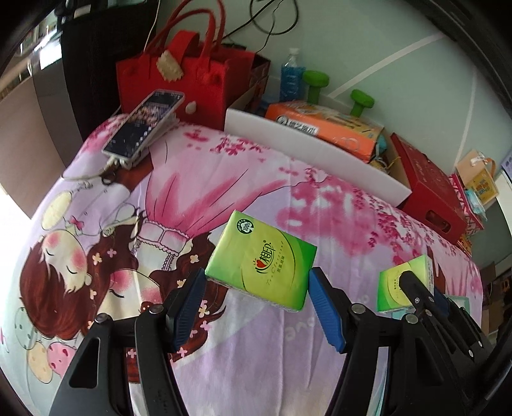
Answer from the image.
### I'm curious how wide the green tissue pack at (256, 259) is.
around 6.1 centimetres

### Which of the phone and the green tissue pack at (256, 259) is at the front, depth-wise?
the green tissue pack

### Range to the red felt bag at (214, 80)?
around 27.1 centimetres

